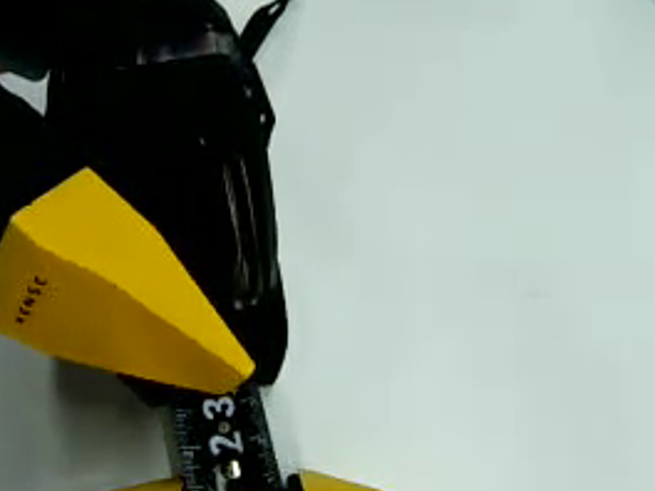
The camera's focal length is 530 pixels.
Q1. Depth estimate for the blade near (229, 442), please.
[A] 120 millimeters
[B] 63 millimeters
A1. [A] 120 millimeters

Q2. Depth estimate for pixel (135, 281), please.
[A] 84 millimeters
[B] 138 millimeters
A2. [A] 84 millimeters

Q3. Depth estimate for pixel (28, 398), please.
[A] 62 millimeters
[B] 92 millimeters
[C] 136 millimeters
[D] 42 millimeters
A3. [C] 136 millimeters

